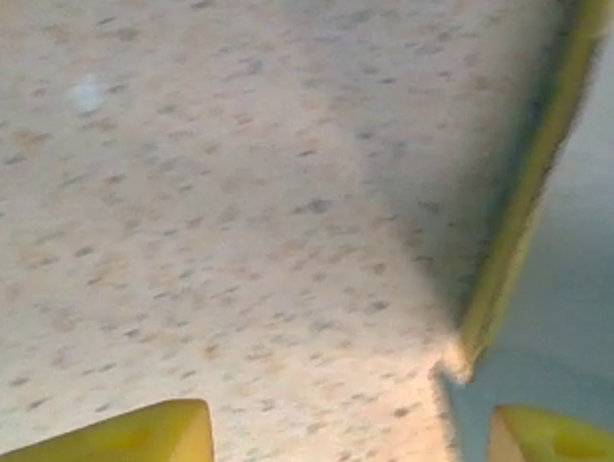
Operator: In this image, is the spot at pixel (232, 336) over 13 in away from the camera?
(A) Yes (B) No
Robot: B
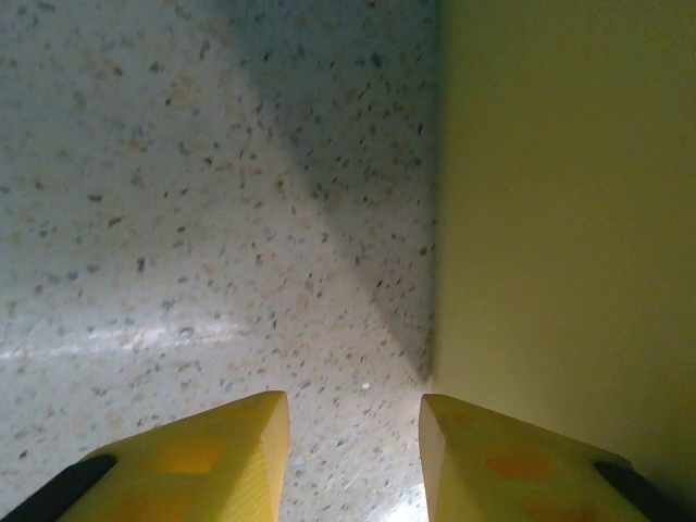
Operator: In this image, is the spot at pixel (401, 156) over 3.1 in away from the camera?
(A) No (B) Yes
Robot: B
